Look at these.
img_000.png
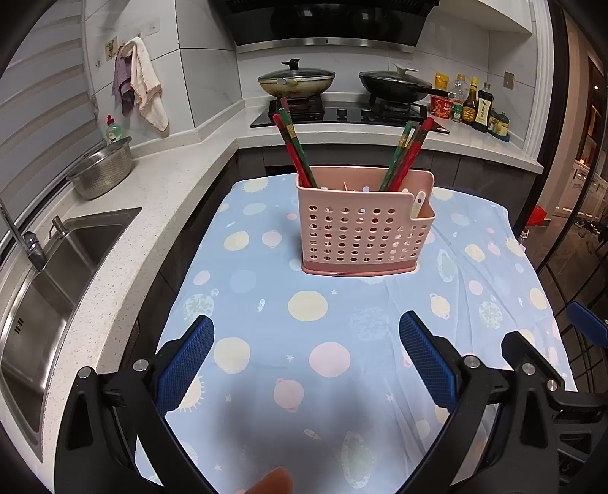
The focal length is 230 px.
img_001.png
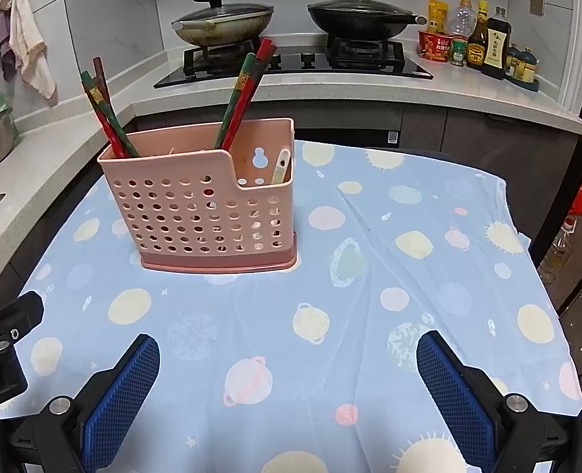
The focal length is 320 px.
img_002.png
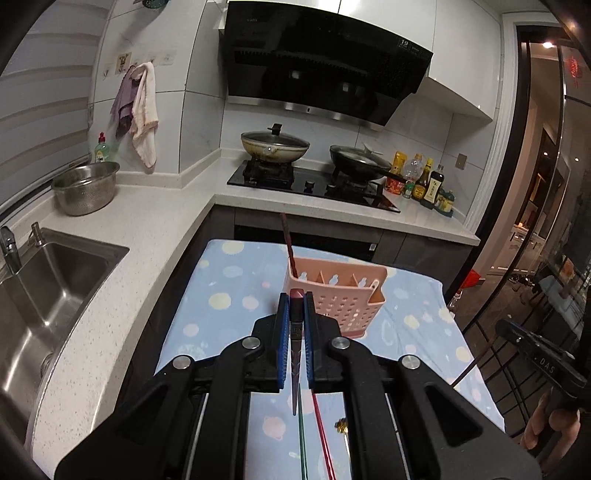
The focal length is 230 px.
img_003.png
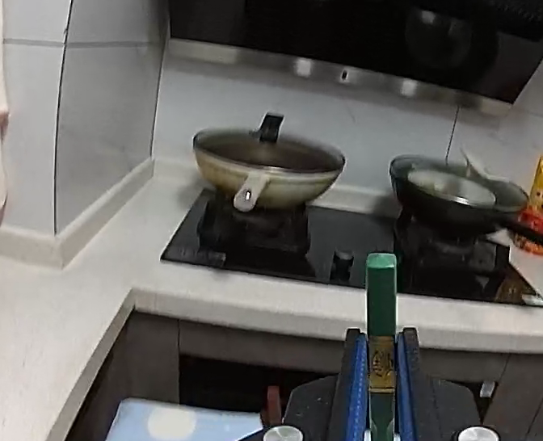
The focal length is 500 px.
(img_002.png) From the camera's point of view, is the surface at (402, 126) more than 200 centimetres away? no
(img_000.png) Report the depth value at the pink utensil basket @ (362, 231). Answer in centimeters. 28.8 centimetres
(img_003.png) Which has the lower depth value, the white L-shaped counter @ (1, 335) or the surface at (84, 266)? the white L-shaped counter @ (1, 335)
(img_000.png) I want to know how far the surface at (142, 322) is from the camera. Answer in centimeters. 28.6 centimetres
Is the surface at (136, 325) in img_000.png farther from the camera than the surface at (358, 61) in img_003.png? no
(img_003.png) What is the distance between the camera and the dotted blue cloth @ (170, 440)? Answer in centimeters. 55.1 centimetres
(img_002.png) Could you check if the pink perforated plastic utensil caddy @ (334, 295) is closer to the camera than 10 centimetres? no
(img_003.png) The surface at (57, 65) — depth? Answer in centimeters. 68.3 centimetres
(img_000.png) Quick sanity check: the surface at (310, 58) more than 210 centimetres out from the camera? no
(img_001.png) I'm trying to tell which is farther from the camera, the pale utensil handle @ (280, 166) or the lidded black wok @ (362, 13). the lidded black wok
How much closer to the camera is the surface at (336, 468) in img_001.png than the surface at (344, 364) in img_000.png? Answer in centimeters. 5.7 centimetres
